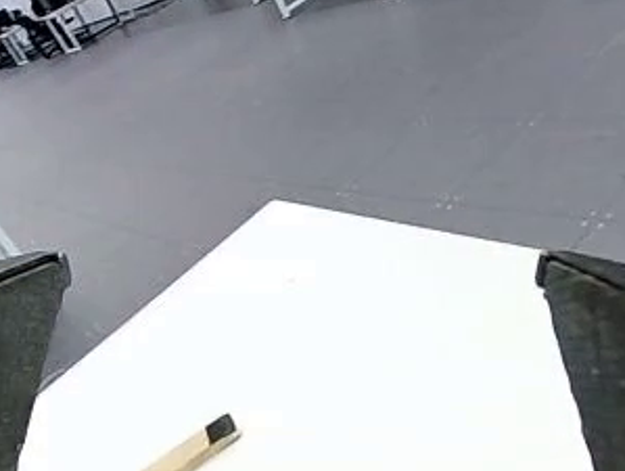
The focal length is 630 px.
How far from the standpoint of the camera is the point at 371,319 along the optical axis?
55.9 centimetres

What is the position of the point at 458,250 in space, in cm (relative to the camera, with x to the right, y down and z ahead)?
(13.4, 1.4, 58.2)

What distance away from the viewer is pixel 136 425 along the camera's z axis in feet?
1.916

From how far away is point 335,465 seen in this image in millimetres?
449

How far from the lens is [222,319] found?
2.184 ft

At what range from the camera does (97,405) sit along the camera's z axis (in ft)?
2.109

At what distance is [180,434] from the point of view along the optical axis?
0.549 metres

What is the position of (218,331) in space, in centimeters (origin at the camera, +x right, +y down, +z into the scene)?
(-9.7, 9.9, 65.2)

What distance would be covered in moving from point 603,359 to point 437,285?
1.563ft

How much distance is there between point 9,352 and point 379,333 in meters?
0.470

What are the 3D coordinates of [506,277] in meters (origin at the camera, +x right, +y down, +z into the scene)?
(0.160, 0.035, 0.523)

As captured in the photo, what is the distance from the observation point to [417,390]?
471 millimetres

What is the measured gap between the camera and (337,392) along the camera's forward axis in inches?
19.92

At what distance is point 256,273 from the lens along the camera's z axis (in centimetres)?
70.9

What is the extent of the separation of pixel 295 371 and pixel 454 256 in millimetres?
177
